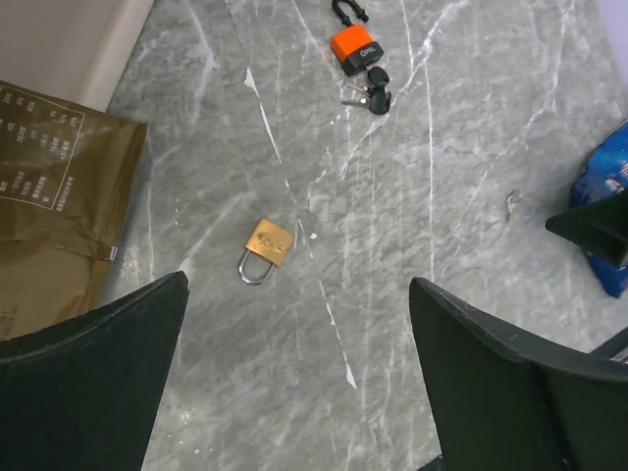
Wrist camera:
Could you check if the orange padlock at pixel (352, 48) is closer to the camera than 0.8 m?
yep
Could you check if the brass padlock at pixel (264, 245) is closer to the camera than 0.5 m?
yep
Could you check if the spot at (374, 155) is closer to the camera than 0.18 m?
nope
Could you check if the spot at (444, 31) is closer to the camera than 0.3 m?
nope
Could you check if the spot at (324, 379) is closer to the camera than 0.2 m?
nope
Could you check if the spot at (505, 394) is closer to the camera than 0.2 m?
yep
